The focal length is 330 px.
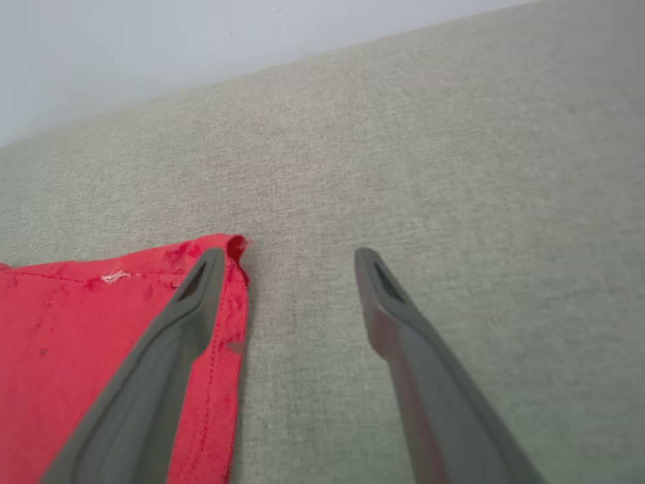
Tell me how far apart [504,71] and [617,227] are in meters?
0.127

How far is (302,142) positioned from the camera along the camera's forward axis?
0.217 m

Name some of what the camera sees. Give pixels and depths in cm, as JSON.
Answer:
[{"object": "pale wall", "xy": [58, 60], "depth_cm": 42.4}]

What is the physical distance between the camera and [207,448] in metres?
0.126

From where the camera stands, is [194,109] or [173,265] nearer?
[173,265]

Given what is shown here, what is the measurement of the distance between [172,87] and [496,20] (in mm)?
416

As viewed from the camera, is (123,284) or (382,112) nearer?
(123,284)

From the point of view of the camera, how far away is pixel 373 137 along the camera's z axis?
0.207 meters

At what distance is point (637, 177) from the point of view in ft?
0.537

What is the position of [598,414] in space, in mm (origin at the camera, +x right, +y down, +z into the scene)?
(94, 59, 120)

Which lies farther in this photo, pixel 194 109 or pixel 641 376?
pixel 194 109

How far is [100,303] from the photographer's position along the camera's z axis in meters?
0.168

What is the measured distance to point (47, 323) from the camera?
0.168 metres

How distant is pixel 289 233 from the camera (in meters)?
0.178

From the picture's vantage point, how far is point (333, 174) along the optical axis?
0.643ft

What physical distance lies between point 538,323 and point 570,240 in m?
0.042

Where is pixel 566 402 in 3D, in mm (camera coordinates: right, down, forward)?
(85, 56, 123)

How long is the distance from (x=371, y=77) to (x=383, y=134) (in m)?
0.069
